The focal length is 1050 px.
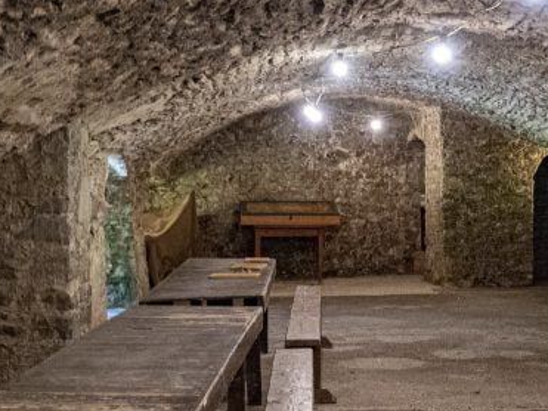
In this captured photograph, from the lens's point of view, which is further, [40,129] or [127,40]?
[40,129]

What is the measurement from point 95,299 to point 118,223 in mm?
4876

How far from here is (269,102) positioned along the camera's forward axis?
13263 millimetres

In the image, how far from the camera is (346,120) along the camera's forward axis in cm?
1603

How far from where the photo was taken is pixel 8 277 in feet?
23.5

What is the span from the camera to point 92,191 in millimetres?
7907

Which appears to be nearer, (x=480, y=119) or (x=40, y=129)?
(x=40, y=129)

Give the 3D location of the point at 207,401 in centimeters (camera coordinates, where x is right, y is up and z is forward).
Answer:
(-24, -71, 386)

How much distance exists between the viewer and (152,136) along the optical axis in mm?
11038

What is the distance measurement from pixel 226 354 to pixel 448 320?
6848 millimetres

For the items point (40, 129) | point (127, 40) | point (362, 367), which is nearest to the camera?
point (127, 40)

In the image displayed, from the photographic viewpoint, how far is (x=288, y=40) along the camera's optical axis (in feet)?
21.2

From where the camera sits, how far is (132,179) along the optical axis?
12843 millimetres

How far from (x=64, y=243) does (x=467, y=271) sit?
8.38 m

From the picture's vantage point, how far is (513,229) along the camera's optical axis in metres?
14.5

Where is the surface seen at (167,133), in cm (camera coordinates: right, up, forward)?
(-109, 74, 1149)

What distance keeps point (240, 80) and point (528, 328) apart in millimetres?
4153

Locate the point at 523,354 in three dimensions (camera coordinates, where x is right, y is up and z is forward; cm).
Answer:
(219, -131, 898)

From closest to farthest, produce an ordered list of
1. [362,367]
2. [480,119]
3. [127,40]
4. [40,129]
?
[127,40]
[40,129]
[362,367]
[480,119]

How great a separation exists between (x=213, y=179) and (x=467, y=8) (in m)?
10.3

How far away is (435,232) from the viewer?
14.8 metres

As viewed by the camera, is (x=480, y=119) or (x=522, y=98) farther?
(x=480, y=119)

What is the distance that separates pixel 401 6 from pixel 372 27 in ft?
2.37
